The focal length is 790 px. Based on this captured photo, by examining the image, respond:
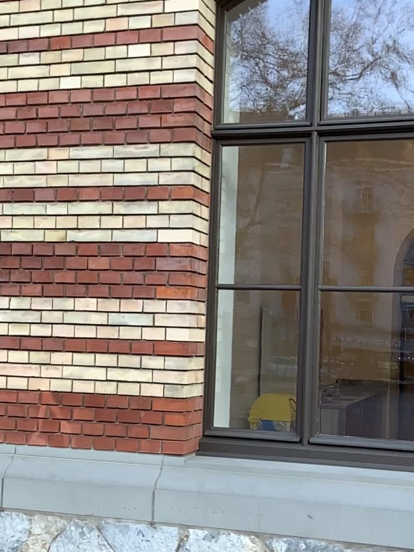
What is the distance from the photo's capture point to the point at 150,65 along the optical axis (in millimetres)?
4081

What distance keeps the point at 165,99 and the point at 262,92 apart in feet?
2.43

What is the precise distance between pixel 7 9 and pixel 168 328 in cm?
194

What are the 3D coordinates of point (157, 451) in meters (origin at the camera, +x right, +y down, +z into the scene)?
(-0.24, 0.86, 3.90)

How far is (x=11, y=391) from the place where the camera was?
421 centimetres

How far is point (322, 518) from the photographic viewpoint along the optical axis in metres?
3.51

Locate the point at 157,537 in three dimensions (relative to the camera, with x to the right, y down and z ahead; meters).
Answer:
(-0.24, 1.24, 3.75)

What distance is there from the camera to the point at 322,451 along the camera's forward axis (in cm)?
378

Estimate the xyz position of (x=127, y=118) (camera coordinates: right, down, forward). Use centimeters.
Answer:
(-40, -80, 410)

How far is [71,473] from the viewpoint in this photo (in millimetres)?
3962

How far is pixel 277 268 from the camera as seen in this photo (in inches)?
176

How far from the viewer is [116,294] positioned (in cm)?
406

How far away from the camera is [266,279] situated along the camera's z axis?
4.44m

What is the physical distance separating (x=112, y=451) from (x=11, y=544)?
71cm

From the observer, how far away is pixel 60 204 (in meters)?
4.20
